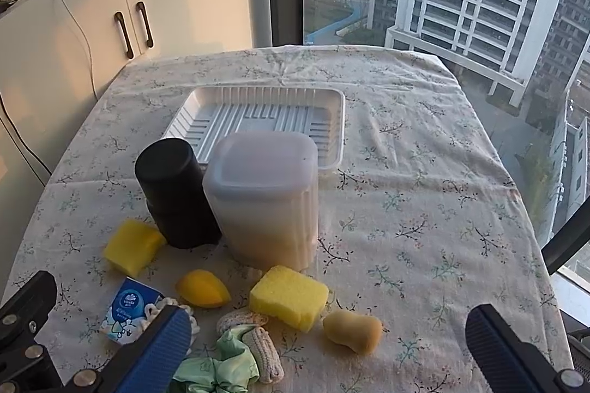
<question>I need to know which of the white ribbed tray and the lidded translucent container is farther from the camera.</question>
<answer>the white ribbed tray</answer>
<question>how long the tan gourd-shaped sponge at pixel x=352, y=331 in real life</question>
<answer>5.9 cm</answer>
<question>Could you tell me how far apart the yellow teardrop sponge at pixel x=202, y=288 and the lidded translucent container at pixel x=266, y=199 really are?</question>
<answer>12.3 cm</answer>
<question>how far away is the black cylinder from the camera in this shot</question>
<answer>33.3 cm</answer>
